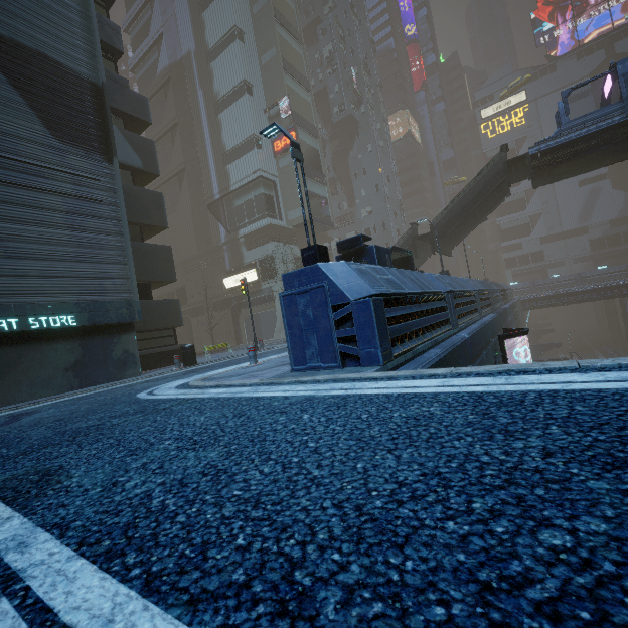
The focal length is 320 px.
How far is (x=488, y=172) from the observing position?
21.7m

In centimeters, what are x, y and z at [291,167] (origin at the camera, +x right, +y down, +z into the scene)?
(-248, -1597, 3518)

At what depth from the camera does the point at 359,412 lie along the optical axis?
3.02 m

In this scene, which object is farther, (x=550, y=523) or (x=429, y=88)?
(x=429, y=88)

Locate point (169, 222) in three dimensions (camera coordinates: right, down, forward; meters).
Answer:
(-19.45, -12.23, 43.47)

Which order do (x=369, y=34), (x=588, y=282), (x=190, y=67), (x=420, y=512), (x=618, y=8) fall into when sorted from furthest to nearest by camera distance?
(x=618, y=8) → (x=369, y=34) → (x=588, y=282) → (x=190, y=67) → (x=420, y=512)

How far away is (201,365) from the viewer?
44.9 feet

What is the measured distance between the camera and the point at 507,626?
0.85m

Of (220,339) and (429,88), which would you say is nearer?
(220,339)

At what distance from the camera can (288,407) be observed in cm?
370

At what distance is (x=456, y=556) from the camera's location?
1.12m

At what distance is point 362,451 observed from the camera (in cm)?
213

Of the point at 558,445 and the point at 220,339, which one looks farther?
the point at 220,339

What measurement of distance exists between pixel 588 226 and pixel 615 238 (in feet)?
17.1

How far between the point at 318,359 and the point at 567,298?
45627 millimetres

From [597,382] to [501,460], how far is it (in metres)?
1.70

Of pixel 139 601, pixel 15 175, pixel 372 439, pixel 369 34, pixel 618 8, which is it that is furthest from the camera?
pixel 618 8

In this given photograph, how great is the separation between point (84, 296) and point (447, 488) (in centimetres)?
1331

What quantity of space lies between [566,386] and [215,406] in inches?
156

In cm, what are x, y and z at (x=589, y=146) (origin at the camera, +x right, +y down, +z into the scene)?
(1594, -970, 1857)

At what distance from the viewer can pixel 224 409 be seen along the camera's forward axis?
4.18 meters

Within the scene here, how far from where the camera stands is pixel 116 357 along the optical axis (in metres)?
12.2

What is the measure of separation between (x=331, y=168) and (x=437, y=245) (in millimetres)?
34439
